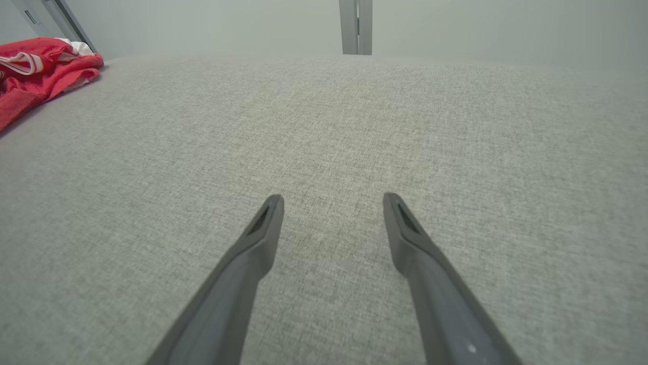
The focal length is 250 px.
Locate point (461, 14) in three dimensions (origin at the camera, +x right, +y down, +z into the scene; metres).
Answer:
(0.276, -0.330, 0.483)

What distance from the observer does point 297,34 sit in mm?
634

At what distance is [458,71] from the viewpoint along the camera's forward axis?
21.4 cm

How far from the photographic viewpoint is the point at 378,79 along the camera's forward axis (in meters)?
0.218

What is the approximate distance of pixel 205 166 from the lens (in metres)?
0.159

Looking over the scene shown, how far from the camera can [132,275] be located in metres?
0.113

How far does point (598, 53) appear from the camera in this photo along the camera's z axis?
1.433ft

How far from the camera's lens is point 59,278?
11.8cm

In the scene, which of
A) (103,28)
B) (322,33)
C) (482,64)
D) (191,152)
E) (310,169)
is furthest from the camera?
(103,28)

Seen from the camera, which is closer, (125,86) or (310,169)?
(310,169)

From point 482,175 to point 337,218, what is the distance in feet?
0.254

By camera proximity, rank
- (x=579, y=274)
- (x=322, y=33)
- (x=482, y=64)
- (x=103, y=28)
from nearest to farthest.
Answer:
(x=579, y=274) < (x=482, y=64) < (x=322, y=33) < (x=103, y=28)

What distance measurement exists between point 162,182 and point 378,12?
0.576 meters

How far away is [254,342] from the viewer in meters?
0.088

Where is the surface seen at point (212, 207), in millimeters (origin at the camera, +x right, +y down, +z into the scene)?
(-58, 14, 133)

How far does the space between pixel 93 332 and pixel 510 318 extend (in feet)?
0.526

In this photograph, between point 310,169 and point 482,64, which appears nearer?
point 310,169

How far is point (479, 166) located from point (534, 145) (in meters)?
0.039

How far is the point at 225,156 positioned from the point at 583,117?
0.758 feet

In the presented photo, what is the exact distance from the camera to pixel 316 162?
0.147 meters

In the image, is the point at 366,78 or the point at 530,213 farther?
the point at 366,78

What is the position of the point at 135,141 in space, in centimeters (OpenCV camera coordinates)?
(-14.5, -3.1, 19.2)

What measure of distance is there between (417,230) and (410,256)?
0.033 feet
